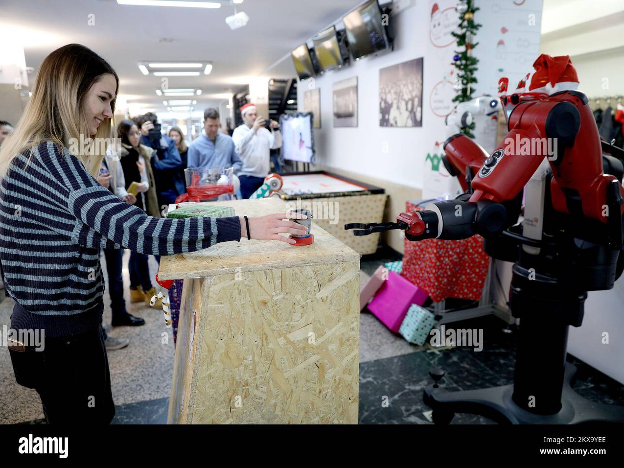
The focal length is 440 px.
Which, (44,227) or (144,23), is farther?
(144,23)

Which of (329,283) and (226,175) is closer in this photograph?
(329,283)

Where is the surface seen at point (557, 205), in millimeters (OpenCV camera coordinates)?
(974, -114, 1747)

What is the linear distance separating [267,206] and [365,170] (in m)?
4.18

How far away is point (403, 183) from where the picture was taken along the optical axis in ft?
15.9

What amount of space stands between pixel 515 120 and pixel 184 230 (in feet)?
3.97

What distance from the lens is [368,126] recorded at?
5648 millimetres

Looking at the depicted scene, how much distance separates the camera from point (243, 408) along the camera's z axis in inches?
50.1

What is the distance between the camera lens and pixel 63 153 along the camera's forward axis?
1.12m

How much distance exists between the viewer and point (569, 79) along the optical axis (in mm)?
1597

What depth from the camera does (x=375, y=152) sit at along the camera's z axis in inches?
218

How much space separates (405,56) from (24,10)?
176 inches

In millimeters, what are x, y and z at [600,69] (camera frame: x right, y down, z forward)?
(4020, -2292, 6119)

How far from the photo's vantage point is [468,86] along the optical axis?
3376 mm

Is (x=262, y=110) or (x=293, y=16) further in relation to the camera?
(x=262, y=110)

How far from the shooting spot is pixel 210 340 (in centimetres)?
120

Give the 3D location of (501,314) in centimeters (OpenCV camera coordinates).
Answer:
(144, 61, 334)

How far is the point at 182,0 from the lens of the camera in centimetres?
493

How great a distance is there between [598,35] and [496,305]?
4.64m

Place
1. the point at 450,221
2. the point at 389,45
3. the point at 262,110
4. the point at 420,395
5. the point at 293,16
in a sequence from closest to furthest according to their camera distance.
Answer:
the point at 450,221
the point at 420,395
the point at 389,45
the point at 293,16
the point at 262,110

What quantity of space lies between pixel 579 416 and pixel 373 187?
346 centimetres

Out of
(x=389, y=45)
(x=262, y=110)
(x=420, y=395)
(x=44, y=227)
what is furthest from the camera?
(x=262, y=110)

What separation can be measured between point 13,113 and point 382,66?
5.20 m
